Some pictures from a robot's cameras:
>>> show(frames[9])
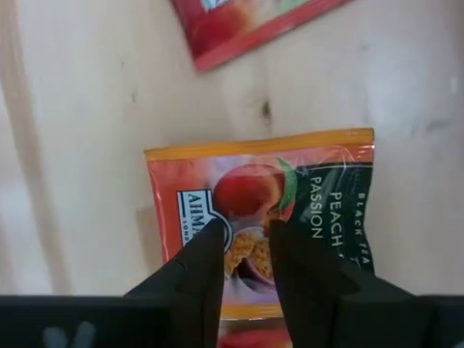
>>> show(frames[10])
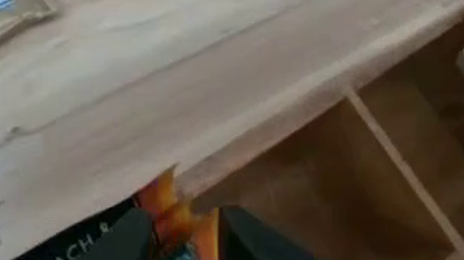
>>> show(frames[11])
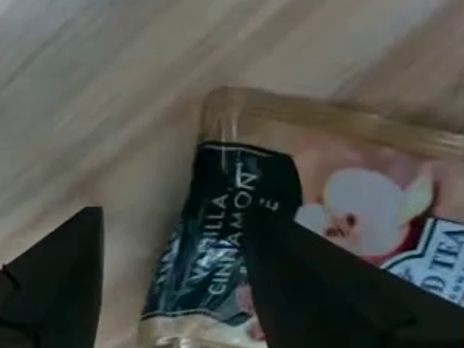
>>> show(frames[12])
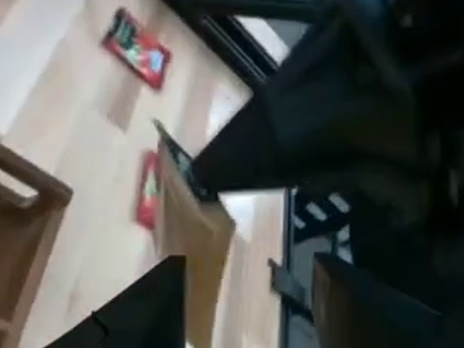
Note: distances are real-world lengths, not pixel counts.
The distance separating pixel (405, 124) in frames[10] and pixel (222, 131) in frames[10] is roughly 0.090 m.
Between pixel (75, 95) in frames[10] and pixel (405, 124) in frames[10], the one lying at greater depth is pixel (405, 124) in frames[10].
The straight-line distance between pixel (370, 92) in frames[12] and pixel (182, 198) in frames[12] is 0.075 m.
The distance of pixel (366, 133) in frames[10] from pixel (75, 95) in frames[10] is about 0.110 m.
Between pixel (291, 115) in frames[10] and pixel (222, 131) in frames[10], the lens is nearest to pixel (291, 115) in frames[10].
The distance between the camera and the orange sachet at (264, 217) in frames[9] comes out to 0.105 m.
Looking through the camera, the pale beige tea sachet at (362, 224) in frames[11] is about 0.111 m away.
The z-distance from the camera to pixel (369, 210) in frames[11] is 0.110 m.
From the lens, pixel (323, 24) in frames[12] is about 0.163 m away.
